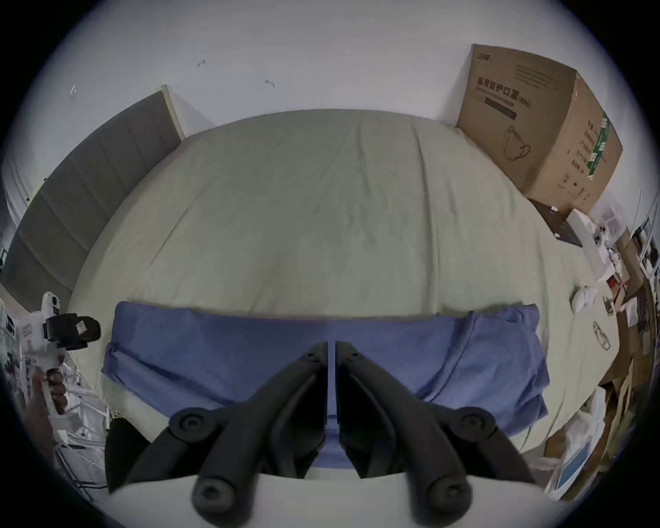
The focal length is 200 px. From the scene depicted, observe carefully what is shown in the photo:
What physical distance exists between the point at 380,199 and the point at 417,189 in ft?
0.310

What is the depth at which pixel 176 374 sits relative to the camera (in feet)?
0.578

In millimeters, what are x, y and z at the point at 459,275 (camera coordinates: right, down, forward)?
(188, 17, 243)

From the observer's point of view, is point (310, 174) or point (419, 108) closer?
point (310, 174)

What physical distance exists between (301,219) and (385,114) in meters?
0.744

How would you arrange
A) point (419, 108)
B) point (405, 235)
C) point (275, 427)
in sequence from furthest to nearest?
point (419, 108) → point (405, 235) → point (275, 427)

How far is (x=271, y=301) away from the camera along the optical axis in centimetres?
23.6

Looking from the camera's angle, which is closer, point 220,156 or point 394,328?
point 394,328

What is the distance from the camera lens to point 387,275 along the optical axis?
0.249 metres

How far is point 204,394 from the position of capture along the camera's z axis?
16.6 centimetres

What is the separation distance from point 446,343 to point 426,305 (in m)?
0.054

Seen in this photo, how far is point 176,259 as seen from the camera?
0.917 ft

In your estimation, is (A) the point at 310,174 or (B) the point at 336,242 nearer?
(B) the point at 336,242

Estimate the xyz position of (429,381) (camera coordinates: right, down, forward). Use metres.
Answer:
(0.109, 0.128, 0.171)

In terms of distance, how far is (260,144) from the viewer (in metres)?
0.502

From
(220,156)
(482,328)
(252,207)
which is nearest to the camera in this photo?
(482,328)

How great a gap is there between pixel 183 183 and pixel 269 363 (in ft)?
1.794

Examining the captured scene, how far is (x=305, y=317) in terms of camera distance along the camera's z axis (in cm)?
22.4

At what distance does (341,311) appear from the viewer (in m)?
0.226

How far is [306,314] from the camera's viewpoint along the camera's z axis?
22.5 centimetres

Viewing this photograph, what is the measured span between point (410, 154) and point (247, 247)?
1.498 ft

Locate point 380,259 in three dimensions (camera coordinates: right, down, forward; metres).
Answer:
(0.069, -0.007, 0.263)

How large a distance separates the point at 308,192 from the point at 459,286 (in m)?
0.298
